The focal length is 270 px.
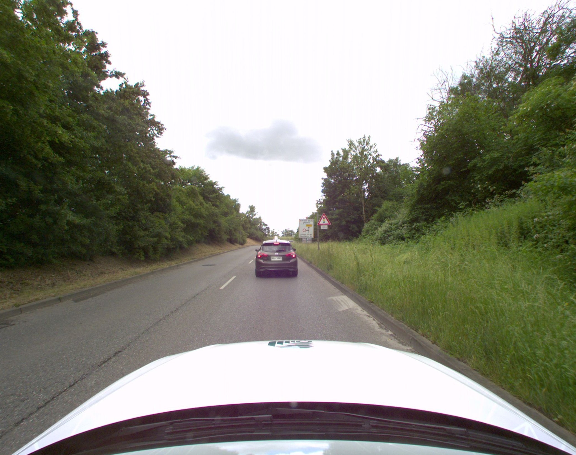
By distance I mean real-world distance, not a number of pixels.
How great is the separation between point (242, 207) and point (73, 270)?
36.0 metres

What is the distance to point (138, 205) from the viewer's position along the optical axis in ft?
48.7

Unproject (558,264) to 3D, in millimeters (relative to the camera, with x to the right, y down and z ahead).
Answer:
(4883, 671, 4878)

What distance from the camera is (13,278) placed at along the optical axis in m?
7.61

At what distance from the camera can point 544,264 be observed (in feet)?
17.2

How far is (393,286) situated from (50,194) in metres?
10.0

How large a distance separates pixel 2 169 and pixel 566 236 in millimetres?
12652

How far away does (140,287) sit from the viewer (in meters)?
8.64

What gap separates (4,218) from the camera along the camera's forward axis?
775cm

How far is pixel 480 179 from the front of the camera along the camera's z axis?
15.2m

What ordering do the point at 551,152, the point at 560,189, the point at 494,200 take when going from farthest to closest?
the point at 494,200 > the point at 551,152 > the point at 560,189

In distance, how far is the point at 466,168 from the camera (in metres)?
15.9

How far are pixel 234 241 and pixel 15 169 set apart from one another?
40.8 meters

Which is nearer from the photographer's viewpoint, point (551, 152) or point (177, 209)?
point (551, 152)

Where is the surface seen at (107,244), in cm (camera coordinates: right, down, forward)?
(-837, 80, 1240)

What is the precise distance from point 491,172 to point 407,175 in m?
6.98

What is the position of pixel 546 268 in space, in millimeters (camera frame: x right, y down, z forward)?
(4896, 772, 5113)

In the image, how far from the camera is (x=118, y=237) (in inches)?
534

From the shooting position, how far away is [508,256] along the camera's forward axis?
249 inches

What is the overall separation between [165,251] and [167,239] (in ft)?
7.40

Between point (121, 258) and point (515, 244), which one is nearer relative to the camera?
point (515, 244)

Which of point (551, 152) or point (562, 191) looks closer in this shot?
point (562, 191)

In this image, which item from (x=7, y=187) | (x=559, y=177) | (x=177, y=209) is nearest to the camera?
(x=559, y=177)
